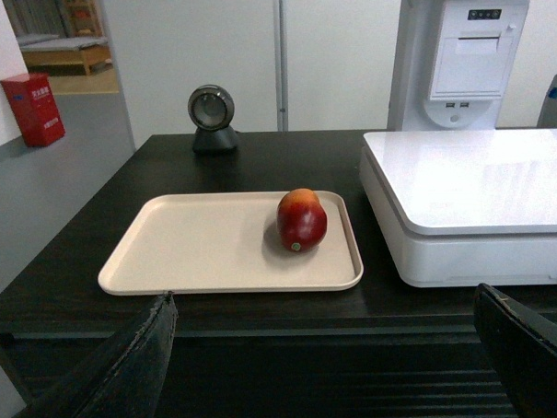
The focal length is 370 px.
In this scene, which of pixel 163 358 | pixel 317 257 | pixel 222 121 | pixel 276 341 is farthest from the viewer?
pixel 222 121

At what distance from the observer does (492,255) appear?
1.185 ft

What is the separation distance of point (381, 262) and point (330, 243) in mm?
70

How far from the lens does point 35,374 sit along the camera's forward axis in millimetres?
419

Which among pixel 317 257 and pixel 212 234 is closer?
pixel 317 257

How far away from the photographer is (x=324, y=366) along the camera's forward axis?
1.279 ft

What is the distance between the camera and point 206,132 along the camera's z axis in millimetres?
761

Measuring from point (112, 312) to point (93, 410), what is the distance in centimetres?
36.5

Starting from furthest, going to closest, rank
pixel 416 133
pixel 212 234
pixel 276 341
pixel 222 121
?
pixel 222 121
pixel 416 133
pixel 212 234
pixel 276 341

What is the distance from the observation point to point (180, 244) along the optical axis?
0.495m

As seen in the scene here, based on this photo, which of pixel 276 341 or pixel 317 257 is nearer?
pixel 276 341

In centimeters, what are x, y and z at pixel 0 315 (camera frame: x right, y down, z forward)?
(-29.4, 11.3, 39.9)

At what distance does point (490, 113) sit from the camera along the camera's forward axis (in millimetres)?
648

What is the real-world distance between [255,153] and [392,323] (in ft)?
1.591

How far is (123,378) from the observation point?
0.076m

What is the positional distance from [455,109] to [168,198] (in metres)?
0.505

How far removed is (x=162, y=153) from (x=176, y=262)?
39.2 centimetres

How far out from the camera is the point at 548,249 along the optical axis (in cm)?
35.7

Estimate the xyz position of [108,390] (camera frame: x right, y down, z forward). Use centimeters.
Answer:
(-3.3, 3.5, 7.1)

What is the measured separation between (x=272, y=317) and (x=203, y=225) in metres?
0.204

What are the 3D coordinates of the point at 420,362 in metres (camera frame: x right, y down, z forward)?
(0.149, 0.162, 0.385)

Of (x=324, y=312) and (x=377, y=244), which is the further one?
(x=377, y=244)

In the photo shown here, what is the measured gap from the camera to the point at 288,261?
45.1 cm
